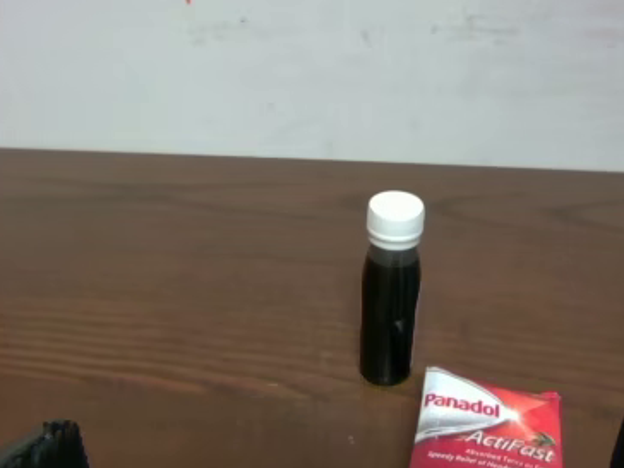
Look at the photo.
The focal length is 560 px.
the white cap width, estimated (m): 0.028
